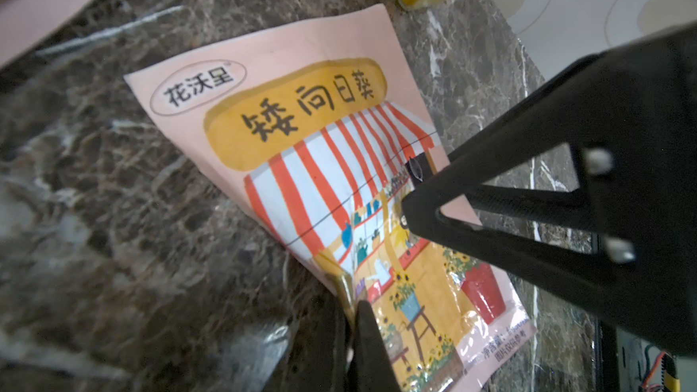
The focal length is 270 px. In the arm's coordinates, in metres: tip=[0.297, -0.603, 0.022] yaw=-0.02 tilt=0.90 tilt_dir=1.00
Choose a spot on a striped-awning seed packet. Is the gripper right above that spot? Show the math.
Striped-awning seed packet: pixel (292, 108)
Where the gripper would land: (346, 314)
Offset right in the picture ≈ -0.025 m
Offset up in the picture ≈ 0.066 m
Picture right, in the arm's axes = (cos(yaw), sin(yaw)) = (cos(-0.02), sin(-0.02)) = (1.000, -0.020)
Picture up, in the arm's axes = (-sin(yaw), cos(yaw)) = (0.020, 1.000)
Move = offset right · picture right + offset up · picture up = -0.025 · (1.000, -0.020) + 0.066 · (0.020, 1.000) = (-0.024, 0.067) m
New position = tip + move = (0.297, -0.603) + (-0.024, 0.067) = (0.273, -0.536) m
Length of the move = √((-0.024)² + 0.067²) = 0.071 m
Lined up (within 0.02 m)? 0.071 ≥ 0.02, so no
